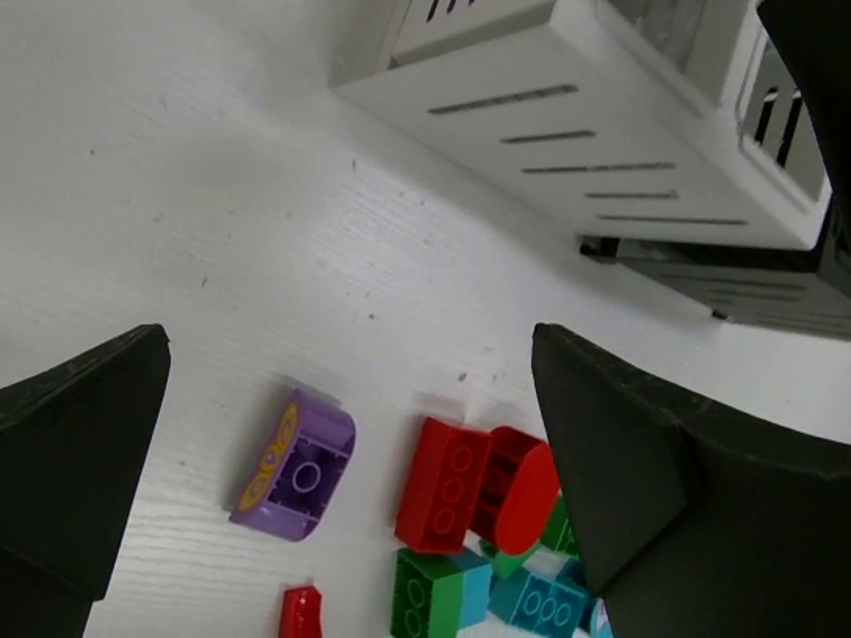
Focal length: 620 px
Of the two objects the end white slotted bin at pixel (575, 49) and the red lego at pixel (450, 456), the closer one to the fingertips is the end white slotted bin.
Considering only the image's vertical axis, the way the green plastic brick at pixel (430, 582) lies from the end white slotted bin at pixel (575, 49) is down.
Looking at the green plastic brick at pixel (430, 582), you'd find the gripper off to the left in this shot.
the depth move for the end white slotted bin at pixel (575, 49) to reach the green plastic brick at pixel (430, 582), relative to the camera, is farther
